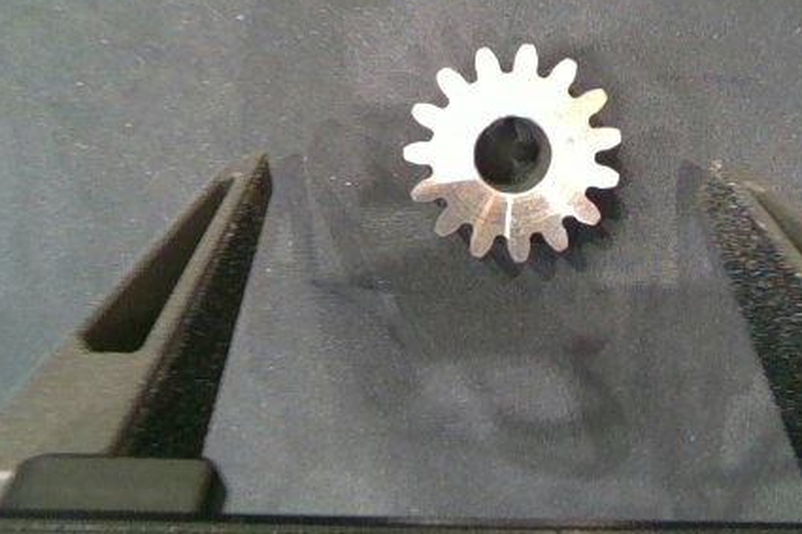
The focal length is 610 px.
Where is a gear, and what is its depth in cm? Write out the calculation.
Position in the image: (514, 108)
Opposite edges: (507, 247), (516, 55)
Size in pixels = √((516 − 507)² + (247 − 55)²) = 192 px
Real size ≈ 3.8 cm
Depth = focal length × real size / size in pixels = 610 × 3.8 / 192 = 12.1 cm
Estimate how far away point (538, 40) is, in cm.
14.3
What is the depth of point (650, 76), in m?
0.144
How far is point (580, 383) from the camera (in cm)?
15.4
